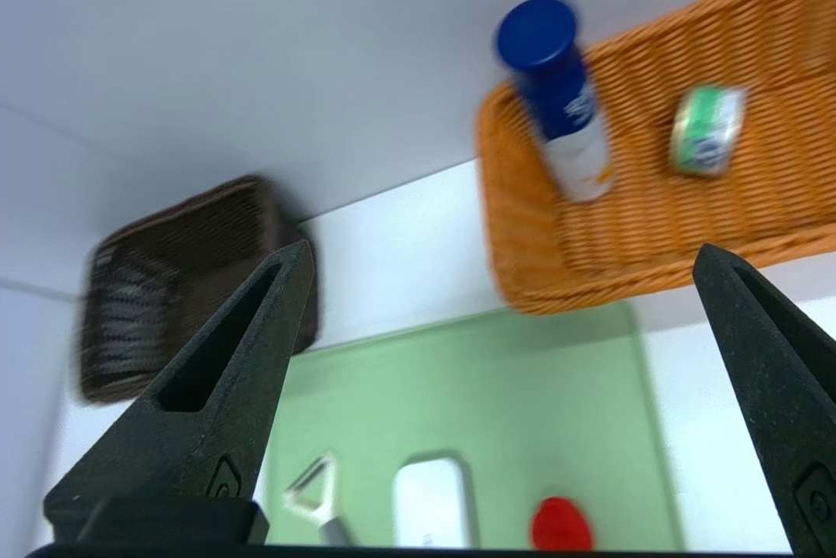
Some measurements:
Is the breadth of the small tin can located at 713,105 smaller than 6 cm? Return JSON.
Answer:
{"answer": true}
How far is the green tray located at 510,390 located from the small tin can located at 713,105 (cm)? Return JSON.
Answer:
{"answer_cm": 26.2}
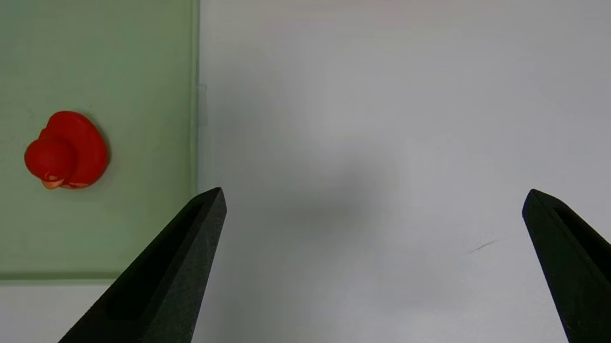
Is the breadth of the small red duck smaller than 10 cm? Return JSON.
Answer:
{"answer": true}
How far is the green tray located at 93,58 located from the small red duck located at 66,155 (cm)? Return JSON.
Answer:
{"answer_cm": 8.6}
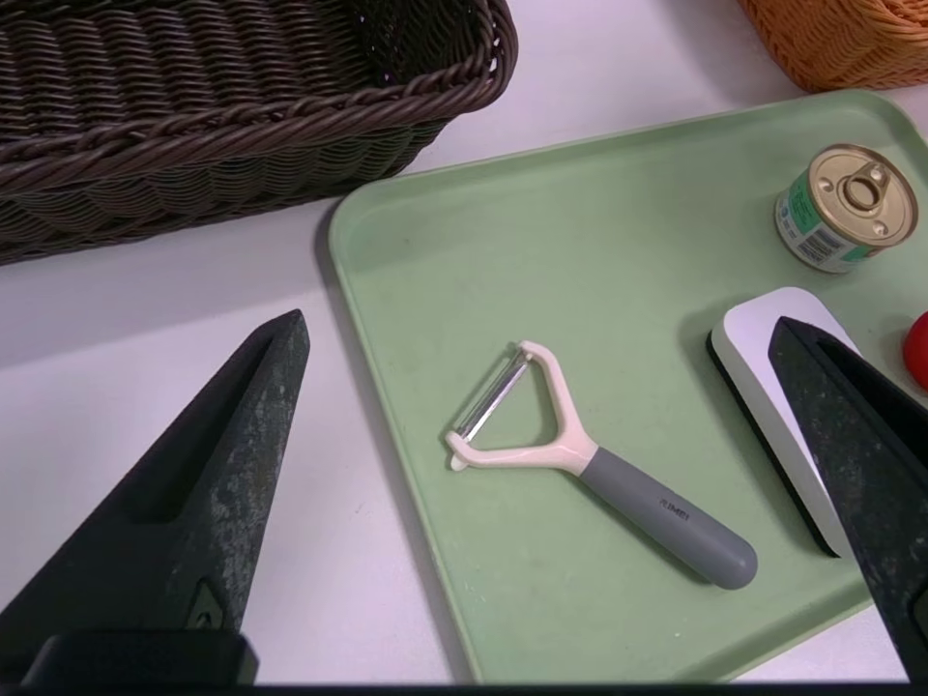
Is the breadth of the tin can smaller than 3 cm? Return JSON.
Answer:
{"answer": false}
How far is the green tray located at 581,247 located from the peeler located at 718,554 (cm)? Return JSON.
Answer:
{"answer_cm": 16.4}
